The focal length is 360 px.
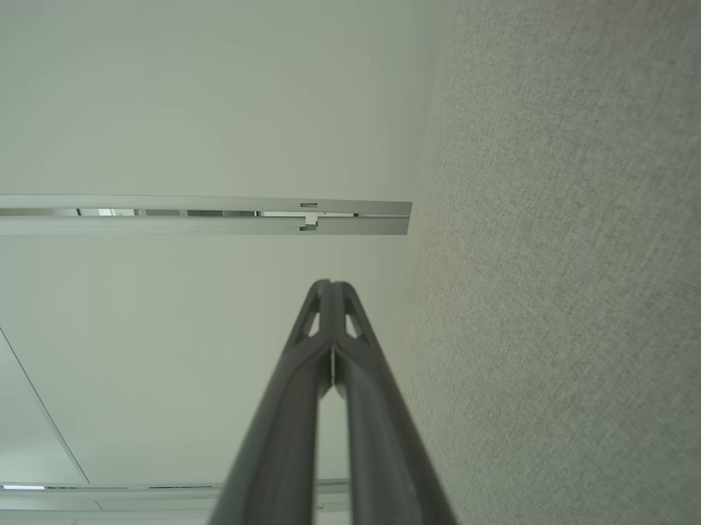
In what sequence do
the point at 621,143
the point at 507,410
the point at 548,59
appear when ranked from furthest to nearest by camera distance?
the point at 507,410 → the point at 548,59 → the point at 621,143

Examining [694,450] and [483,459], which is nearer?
[694,450]

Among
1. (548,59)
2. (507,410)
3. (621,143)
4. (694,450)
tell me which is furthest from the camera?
(507,410)

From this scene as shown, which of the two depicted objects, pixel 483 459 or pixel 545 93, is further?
pixel 483 459

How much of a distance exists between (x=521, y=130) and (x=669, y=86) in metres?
0.09

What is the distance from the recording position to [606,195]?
160 millimetres

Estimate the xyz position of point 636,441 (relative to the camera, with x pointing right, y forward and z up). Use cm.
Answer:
(11.3, 14.8, -7.1)

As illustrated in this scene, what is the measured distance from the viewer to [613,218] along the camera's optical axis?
157mm

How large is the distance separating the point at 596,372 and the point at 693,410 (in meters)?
0.04

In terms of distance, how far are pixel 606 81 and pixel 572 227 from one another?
64mm

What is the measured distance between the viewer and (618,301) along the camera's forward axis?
155mm

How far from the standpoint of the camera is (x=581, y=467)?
17.5 cm

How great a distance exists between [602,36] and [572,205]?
74 millimetres

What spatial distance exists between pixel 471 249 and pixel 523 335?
0.08 meters

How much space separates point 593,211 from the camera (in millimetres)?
167

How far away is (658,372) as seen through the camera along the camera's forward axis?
139 millimetres

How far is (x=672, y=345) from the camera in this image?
13.4cm

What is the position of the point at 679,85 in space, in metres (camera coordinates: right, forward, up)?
(0.114, 0.129, 0.062)

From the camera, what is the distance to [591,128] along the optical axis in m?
0.17

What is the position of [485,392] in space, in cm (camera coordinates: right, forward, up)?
(9.3, 25.9, -9.1)

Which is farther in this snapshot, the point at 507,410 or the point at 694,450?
the point at 507,410

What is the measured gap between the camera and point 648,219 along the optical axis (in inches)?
5.60
